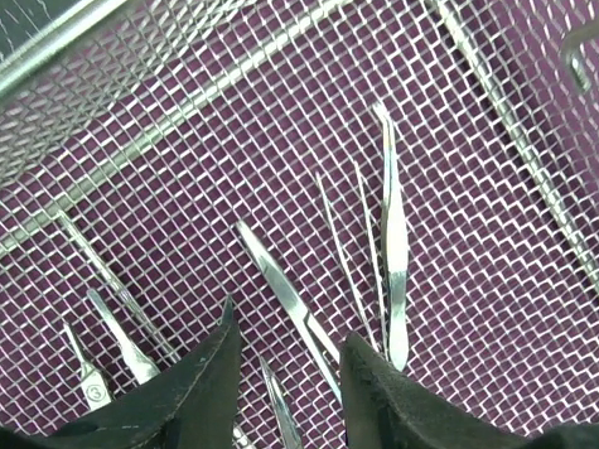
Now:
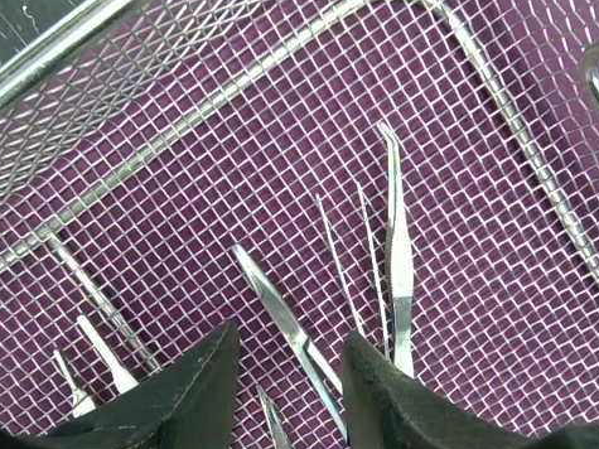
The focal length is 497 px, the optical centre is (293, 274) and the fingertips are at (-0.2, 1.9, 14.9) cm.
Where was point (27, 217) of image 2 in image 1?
[37, 195]
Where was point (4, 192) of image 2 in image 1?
[17, 169]
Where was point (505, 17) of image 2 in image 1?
[491, 7]
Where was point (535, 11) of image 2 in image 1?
[519, 2]
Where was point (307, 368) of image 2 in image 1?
[307, 341]
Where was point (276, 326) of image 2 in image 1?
[278, 300]
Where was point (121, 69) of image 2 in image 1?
[135, 50]
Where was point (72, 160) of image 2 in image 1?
[82, 140]
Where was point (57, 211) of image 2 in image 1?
[67, 189]
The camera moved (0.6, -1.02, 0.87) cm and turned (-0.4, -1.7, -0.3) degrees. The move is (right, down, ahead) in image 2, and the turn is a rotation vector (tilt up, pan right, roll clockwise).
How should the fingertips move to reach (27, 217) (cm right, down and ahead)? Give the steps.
In image 1: (37, 195)
Lens distortion: small
Without the rotation = (37, 195) rotated by (0.4, 1.7, 0.3) degrees = (56, 191)
Parallax in x = 56 − 27 = 29 px
Pixels from centre = 56 − 293 = -237 px
Depth = (focal length × move right − pixels from centre × move ahead) / parallax = (497 × 0.6 − (-237) × 0.87) / 29 = (298.2 − (-206.19)) / 29 = 504.39 / 29 = 17.4 cm
Right of the camera = (x − centre x) × depth / focal length = (27 − 293) × 17.4 / 497 = -9.3 cm
Down from the camera = (y − centre y) × depth / focal length = (217 − 274) × 17.4 / 497 = -2.0 cm
From the fingertips = (right, down, depth) − fingertips = (-9.3, -2.0, 17.4) − (-0.2, 1.9, 14.9) = (-9.1, -3.9, 2.5) cm
Between the fingers? no
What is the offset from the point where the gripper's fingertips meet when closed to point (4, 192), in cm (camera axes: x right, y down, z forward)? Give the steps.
In image 1: (17, 169)
Lens distortion: small
Without the rotation = (17, 169) rotated by (0.4, 1.7, 0.3) degrees = (36, 166)
Parallax in x = 36 − 4 = 32 px
Pixels from centre = 36 − 293 = -257 px
Depth = (focal length × move right − pixels from centre × move ahead) / parallax = (497 × 0.6 − (-257) × 0.87) / 32 = (298.2 − (-223.59)) / 32 = 521.79 / 32 = 16.3 cm
Right of the camera = (x − centre x) × depth / focal length = (4 − 293) × 16.3 / 497 = -9.5 cm
Down from the camera = (y − centre y) × depth / focal length = (192 − 274) × 16.3 / 497 = -2.7 cm
From the fingertips = (right, down, depth) − fingertips = (-9.5, -2.7, 16.3) − (-0.2, 1.9, 14.9) = (-9.3, -4.6, 1.4) cm
Between the fingers? no
